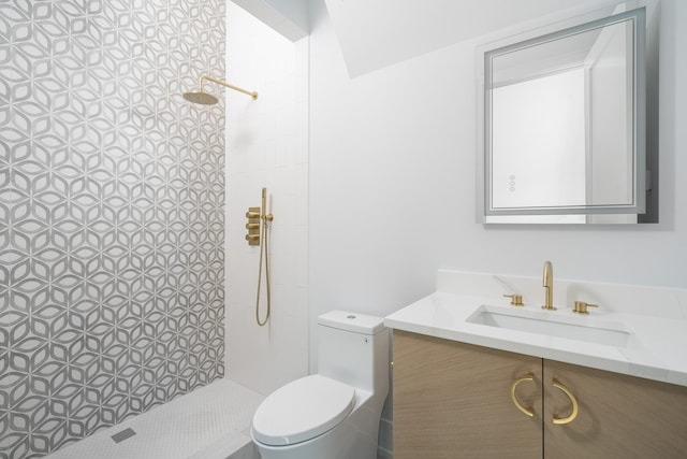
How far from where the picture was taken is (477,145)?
1314 mm

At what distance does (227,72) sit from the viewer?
232 cm

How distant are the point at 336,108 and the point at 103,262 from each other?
1563 millimetres

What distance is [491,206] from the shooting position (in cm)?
128

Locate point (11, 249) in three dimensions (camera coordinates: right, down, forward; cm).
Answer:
(-153, 9, 142)

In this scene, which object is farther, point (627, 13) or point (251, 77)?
point (251, 77)

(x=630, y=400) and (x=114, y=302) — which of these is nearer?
(x=630, y=400)

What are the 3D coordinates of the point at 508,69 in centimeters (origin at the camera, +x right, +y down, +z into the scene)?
(67, -65, 125)

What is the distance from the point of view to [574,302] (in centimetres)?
110

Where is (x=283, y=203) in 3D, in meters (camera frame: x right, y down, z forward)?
(-0.38, -0.16, 1.97)

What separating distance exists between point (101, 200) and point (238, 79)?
3.99 ft

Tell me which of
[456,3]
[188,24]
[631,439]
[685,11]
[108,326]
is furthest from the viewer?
[188,24]

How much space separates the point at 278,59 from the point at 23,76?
127 cm

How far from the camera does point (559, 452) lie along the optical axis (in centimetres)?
75

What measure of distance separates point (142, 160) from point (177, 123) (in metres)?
0.35

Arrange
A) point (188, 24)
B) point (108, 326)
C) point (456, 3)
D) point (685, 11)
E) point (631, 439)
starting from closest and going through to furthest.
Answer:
point (631, 439) → point (685, 11) → point (456, 3) → point (108, 326) → point (188, 24)

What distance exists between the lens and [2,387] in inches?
54.5

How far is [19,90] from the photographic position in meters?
1.43

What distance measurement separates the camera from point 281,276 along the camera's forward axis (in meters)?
1.99

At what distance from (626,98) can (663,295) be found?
0.66 metres

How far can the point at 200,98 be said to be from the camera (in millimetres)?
1846

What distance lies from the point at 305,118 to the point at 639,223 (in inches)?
63.1

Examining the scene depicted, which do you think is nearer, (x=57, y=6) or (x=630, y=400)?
(x=630, y=400)
